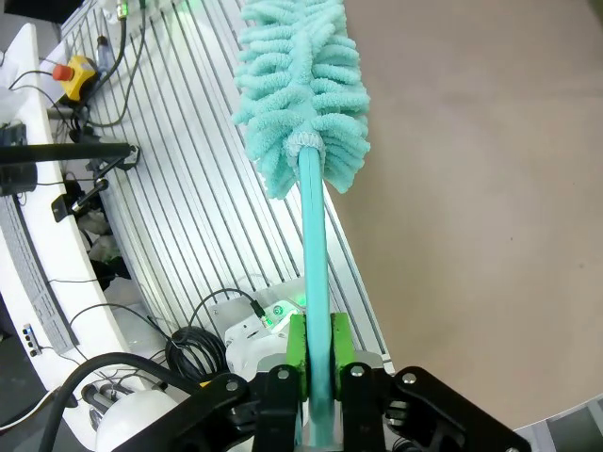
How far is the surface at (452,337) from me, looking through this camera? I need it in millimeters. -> The camera is 371 millimeters from the surface at (452,337).
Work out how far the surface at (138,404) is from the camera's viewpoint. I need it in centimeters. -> That's 25.3 centimeters.
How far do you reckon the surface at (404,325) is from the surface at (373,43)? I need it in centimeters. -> roughly 32.7 centimeters
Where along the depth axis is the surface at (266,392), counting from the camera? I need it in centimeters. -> Somewhere near 9.7 centimeters.
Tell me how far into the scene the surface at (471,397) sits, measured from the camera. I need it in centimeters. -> The surface at (471,397) sits about 37.8 centimeters away.
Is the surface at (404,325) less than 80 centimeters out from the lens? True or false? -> True.
